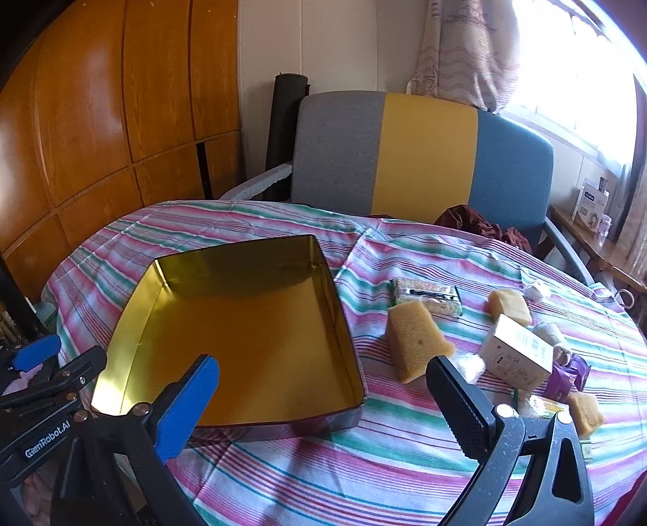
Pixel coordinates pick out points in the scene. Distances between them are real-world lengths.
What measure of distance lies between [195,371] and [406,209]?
0.960m

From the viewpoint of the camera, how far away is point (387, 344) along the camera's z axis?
27.0 centimetres

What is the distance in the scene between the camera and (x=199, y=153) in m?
1.025

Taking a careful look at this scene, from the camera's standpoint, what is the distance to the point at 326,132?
89.8cm

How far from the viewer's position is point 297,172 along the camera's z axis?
101.9 centimetres

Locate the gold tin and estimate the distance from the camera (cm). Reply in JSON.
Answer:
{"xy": [243, 324], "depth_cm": 30.6}

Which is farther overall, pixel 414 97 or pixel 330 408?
pixel 414 97

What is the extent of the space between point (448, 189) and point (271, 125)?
0.862 m

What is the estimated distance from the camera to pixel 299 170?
1012 millimetres

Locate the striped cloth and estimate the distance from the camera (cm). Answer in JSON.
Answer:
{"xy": [404, 453], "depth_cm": 17.9}

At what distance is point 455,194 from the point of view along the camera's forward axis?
2.644ft

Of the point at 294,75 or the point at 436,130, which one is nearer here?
the point at 436,130

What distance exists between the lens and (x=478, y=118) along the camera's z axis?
65.1 centimetres

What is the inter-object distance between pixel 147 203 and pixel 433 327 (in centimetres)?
113.2

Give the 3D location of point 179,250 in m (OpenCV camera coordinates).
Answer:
(-0.295, -0.067, 0.453)

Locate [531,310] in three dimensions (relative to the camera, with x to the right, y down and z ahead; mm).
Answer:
(367, 49, 320)

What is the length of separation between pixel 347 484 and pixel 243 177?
157.5 cm

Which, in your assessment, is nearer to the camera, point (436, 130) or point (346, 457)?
point (346, 457)

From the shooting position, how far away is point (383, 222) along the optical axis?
1.920 feet
